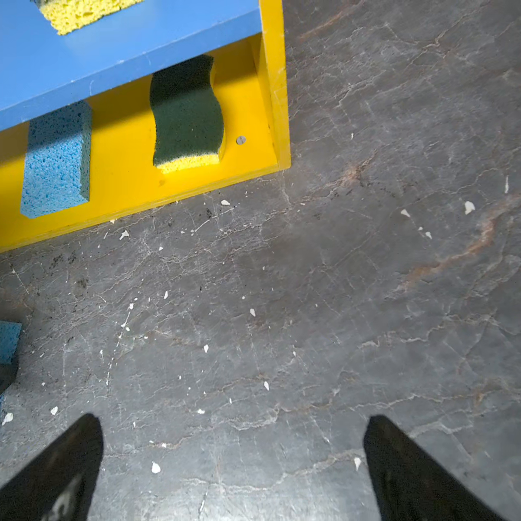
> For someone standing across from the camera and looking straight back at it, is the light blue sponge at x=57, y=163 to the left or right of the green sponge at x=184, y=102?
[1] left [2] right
[2]
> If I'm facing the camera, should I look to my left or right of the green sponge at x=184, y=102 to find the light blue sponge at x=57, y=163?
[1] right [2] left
[1]
